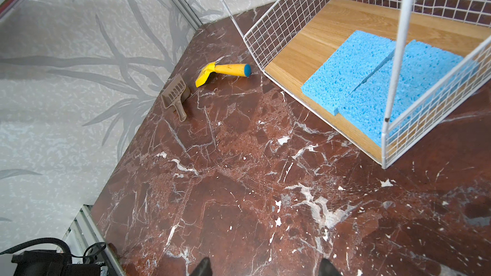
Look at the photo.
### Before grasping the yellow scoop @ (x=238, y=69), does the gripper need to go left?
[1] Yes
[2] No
[1] Yes

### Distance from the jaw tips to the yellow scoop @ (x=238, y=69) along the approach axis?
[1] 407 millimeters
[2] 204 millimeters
[1] 407 millimeters

